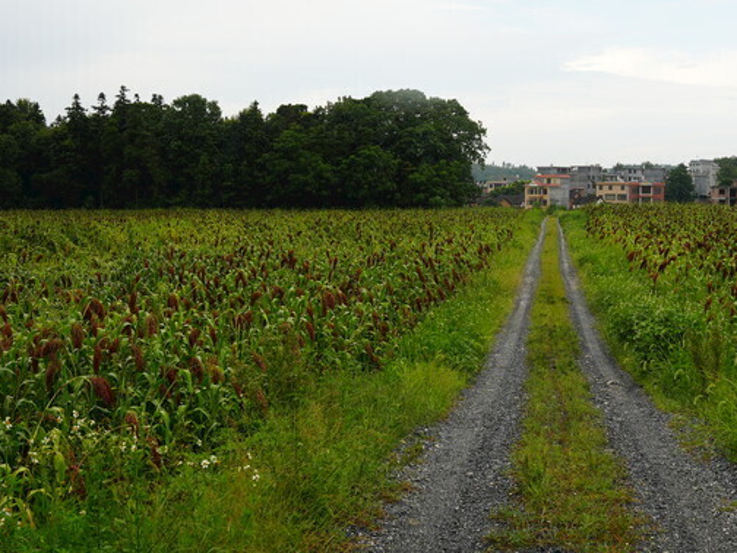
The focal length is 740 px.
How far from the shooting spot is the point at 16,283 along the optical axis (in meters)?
15.6

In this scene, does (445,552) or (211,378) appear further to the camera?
(211,378)

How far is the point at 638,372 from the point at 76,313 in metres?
8.62

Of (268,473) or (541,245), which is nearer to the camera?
(268,473)

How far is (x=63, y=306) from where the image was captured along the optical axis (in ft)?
44.5

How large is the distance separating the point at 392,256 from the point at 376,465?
1428 cm

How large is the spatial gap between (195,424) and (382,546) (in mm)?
2817

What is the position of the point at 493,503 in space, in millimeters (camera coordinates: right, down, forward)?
(1174, 2115, 6806)

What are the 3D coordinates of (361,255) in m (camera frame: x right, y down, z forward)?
(-0.10, -0.61, 21.67)

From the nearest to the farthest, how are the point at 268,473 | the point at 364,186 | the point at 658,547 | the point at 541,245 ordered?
the point at 658,547
the point at 268,473
the point at 541,245
the point at 364,186

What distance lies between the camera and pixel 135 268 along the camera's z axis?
1948 cm

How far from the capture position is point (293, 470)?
709cm

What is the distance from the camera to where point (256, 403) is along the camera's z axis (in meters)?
8.96

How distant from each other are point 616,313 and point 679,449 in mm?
6828

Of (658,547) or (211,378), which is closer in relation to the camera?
(658,547)

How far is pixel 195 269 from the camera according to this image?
1833cm

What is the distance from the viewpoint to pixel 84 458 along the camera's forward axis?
6.90 metres

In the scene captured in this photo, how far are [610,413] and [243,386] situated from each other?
4655 mm

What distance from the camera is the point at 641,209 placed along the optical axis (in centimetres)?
5198

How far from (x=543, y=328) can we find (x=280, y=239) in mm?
14443

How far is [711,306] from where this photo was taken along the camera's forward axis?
13050 millimetres

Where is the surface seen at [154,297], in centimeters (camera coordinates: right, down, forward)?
(-359, 36, 1373)

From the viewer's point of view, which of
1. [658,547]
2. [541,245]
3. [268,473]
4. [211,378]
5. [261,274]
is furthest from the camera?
[541,245]
